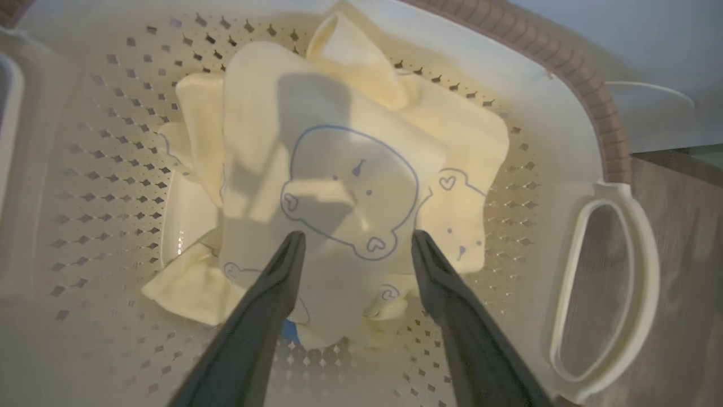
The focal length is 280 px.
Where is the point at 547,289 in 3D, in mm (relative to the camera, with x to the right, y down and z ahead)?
(87, 42, 125)

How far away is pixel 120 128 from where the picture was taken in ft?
0.56

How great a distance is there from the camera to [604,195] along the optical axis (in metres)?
0.11

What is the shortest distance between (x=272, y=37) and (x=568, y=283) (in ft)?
0.58

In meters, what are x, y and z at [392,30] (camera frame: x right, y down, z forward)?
(0.016, -0.077, 0.126)

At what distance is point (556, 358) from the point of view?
116 mm

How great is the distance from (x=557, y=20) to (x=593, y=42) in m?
0.03

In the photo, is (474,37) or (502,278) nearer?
(474,37)

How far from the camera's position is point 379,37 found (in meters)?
0.13

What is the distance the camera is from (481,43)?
123 millimetres

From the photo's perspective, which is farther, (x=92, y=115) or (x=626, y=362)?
(x=92, y=115)

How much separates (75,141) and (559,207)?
27.3cm

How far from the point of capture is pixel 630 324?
9.3 cm

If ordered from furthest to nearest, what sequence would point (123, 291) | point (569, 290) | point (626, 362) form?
point (123, 291), point (569, 290), point (626, 362)

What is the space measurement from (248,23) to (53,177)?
152 millimetres

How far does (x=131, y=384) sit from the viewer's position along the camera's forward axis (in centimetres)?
14.4

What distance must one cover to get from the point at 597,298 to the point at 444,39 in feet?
1.42

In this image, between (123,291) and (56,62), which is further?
(123,291)

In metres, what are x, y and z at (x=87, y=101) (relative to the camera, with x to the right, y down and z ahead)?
(-0.166, -0.059, 0.161)

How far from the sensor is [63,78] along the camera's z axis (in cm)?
14.6

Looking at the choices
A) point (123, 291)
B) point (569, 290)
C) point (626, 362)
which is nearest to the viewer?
point (626, 362)

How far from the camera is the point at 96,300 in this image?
16.3 cm

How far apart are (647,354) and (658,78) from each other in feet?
1.45
